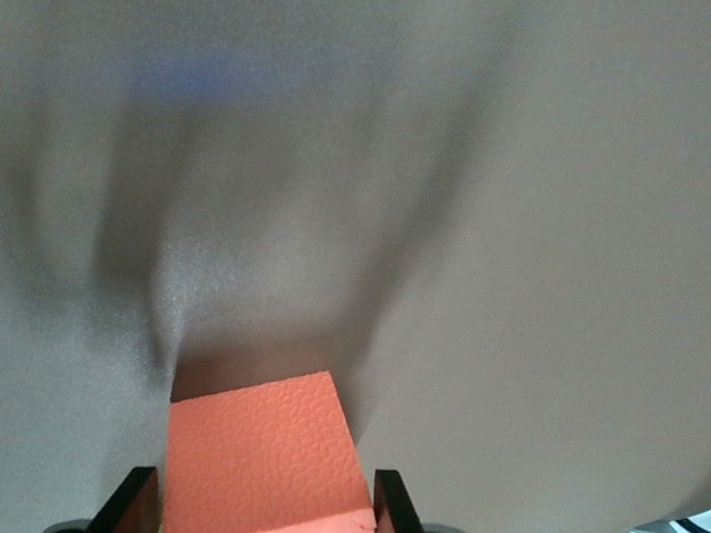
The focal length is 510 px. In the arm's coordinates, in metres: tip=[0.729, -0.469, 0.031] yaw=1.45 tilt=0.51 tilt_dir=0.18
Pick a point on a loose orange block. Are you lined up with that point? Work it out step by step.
Loose orange block: at (255, 452)
Where the gripper would land: (266, 505)
Error right in the image ≈ -0.002 m
Error up in the image ≈ 0.025 m
Image right, in the arm's axes = (cos(yaw), sin(yaw)) = (cos(1.45), sin(1.45)) = (0.121, 0.993)
Image up, in the arm's axes = (-sin(yaw), cos(yaw)) = (-0.993, 0.121)
Move = error right × image right + error up × image up = -0.002 × (0.121, 0.993) + 0.025 × (-0.993, 0.121) = (-0.025, 0.001) m
Goal = tip + move = (0.729, -0.469) + (-0.025, 0.001) = (0.704, -0.468) m
Length of the move = √((-0.025)² + 0.001²) = 0.025 m
Lined up (within 0.02 m)? 0.025 ≥ 0.02, so no
